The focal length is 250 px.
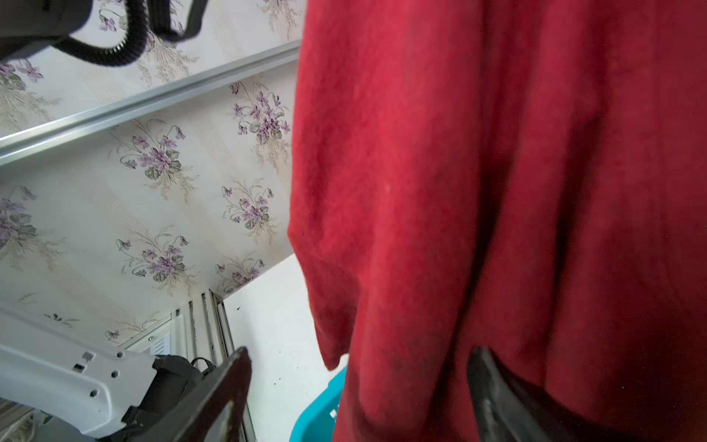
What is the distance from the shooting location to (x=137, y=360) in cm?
28.5

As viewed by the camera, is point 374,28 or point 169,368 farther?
point 169,368

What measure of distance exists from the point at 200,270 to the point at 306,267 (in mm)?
594

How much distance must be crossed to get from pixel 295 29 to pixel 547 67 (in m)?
0.601

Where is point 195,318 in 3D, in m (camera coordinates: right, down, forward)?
(-0.357, 0.204, 0.550)

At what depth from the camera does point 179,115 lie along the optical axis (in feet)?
1.542

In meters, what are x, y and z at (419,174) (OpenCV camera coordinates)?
(0.017, -0.011, 0.065)

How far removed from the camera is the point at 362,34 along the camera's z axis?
74 mm

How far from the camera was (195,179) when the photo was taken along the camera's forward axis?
52.1 cm

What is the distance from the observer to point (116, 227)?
473 millimetres

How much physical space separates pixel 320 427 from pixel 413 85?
30.9cm

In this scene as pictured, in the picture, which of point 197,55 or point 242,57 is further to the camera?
point 242,57

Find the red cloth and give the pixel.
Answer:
[421, 229]

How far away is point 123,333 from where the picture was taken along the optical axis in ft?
1.770

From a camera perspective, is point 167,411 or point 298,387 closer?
point 167,411

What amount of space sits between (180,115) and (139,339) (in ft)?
1.505

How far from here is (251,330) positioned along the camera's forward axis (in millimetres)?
486

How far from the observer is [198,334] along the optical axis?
514 mm
